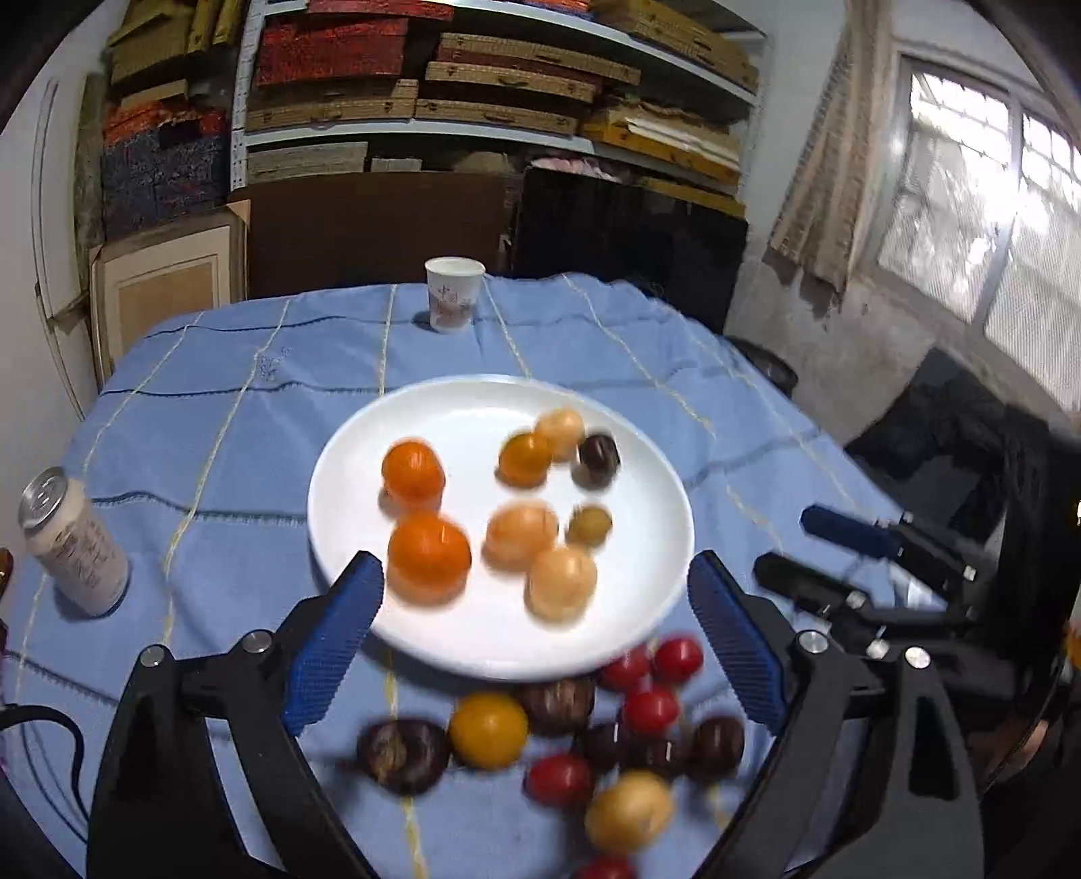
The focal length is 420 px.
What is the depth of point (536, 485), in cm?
30.9
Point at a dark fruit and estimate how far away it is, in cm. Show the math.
Location: (596, 460)
Edges: (591, 434), (607, 485)
Apparent span = √((607 − 591)² + (485 − 434)²) = 53 px
Real span ≈ 4.1 cm
Distance from the camera = focal length × real span ÷ apparent span = 420 × 4.1 ÷ 53 = 32.5 cm
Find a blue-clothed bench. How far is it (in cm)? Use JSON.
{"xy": [203, 420], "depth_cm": 30.3}
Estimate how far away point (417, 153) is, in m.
1.059
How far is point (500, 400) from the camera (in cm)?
35.6
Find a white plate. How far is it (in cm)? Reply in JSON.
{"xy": [433, 413], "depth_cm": 33.2}
